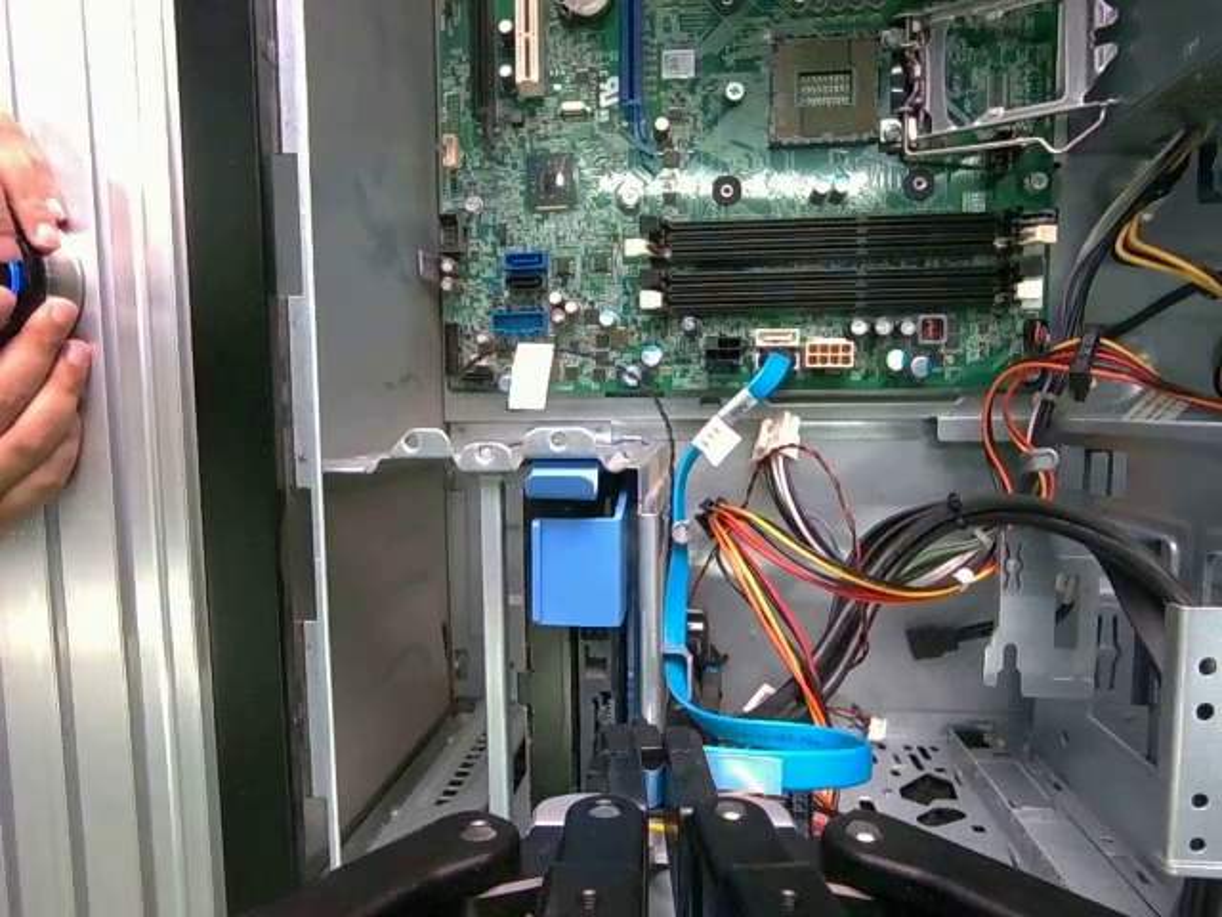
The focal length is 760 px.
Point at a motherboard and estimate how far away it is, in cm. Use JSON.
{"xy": [684, 195], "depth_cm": 30.5}
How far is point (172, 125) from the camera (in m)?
0.348
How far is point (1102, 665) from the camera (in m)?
0.301
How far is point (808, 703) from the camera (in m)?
0.263
